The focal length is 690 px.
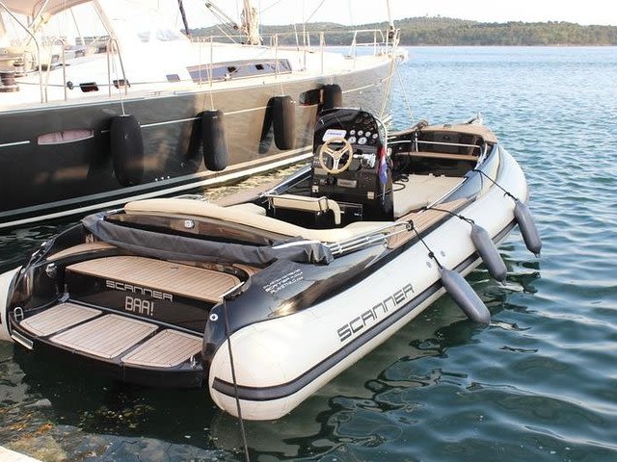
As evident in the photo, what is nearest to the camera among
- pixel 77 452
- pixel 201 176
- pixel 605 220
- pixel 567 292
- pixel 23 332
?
pixel 77 452

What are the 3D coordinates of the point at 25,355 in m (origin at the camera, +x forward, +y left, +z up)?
(5.75, 2.36, -1.04)

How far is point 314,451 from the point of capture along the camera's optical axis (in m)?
4.53

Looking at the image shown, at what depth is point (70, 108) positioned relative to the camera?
9687 millimetres

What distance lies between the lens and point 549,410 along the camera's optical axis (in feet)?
16.7

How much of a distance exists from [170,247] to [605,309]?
4294mm

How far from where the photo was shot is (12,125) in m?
9.07

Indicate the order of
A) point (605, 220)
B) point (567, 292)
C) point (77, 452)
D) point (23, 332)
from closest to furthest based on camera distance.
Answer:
point (77, 452) → point (23, 332) → point (567, 292) → point (605, 220)

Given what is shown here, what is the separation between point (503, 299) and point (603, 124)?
1406 cm

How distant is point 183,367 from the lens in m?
4.63

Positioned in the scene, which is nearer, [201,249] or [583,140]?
[201,249]

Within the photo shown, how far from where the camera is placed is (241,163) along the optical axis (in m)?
12.9

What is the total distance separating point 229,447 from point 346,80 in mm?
12177

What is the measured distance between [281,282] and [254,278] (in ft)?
0.62

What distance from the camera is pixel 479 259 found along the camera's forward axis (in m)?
7.45

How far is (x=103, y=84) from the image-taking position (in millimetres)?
11374

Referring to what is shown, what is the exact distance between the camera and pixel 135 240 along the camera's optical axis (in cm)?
559

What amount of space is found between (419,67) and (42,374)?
2130 inches

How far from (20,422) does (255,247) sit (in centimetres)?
203

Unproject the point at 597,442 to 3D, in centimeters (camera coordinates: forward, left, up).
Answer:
(471, -194, -142)

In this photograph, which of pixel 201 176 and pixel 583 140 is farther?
pixel 583 140

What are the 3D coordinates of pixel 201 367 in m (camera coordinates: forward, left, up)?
(4.58, 0.71, -0.90)

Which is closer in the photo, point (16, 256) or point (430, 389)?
point (430, 389)
